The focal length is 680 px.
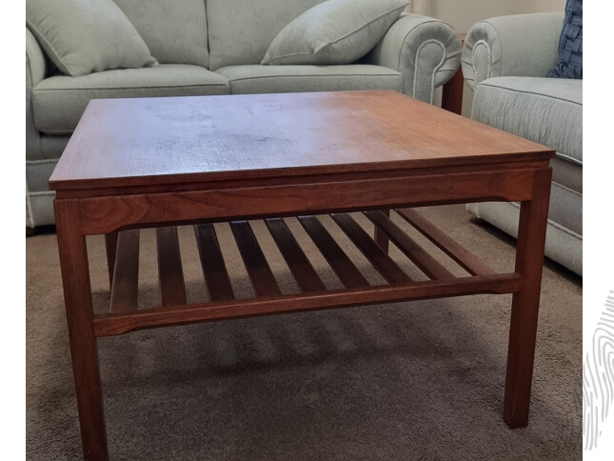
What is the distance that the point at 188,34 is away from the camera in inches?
111

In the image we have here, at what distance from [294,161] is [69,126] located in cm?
136

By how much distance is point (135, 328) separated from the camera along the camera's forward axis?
1.05 meters

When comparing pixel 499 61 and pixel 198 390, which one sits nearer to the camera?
pixel 198 390

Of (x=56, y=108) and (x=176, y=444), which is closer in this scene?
(x=176, y=444)

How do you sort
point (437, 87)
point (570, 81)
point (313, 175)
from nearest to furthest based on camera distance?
point (313, 175) → point (570, 81) → point (437, 87)

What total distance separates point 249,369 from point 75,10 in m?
1.57

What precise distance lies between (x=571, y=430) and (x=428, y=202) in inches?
19.4

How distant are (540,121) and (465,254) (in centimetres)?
67

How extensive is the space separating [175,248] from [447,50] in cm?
152

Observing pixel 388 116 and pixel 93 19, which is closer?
pixel 388 116

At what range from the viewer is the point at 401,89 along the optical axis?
8.17ft

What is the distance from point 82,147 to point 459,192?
64 centimetres

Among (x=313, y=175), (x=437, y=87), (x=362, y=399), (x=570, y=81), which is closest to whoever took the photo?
(x=313, y=175)

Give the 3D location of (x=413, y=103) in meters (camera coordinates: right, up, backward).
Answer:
(0.26, 0.30, -1.63)

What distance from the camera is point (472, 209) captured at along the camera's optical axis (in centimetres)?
237

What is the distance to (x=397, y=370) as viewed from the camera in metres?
1.42

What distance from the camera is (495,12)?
3833mm

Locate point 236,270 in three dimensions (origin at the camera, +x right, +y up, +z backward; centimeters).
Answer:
(-20, -11, -192)

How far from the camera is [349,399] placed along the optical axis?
4.30 feet

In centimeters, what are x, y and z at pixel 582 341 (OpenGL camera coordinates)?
(61, -25, -152)

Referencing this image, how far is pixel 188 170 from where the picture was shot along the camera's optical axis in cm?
100

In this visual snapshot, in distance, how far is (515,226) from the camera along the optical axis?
2.09m
